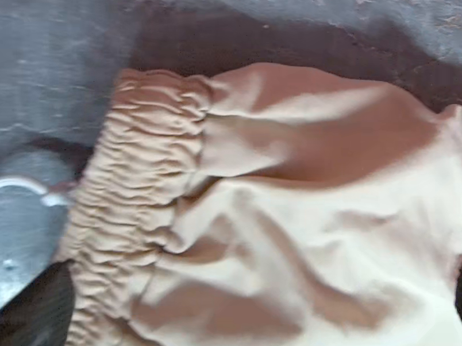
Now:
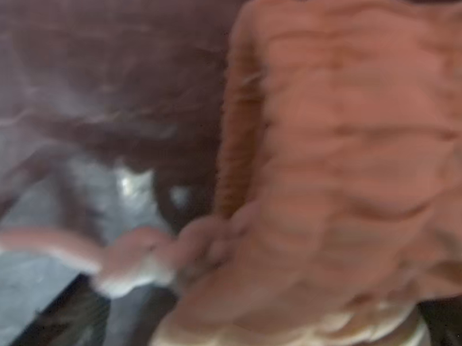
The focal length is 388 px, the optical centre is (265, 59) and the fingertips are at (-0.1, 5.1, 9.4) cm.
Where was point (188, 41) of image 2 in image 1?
[100, 94]
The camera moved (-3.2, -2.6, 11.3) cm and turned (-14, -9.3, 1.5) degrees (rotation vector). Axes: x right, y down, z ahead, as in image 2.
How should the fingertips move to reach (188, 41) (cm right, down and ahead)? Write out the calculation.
In image 1: (100, 94)
Lens distortion: small, but non-square pixels can throw off triangulation
Estimated depth ~ 8.6 cm
Right of the camera = (x - centre x) * depth / focal length = (188 - 265) * 8.6 / 388 = -1.7 cm
Down from the camera = (y - centre y) * depth / focal length = (41 - 59) * 8.6 / 388 = -0.4 cm
Offset = (right, down, depth) - fingertips = (-1.7, -0.4, 8.6) - (-0.1, 5.1, 9.4) = (-1.6, -5.5, -0.8) cm
Between the fingers? no
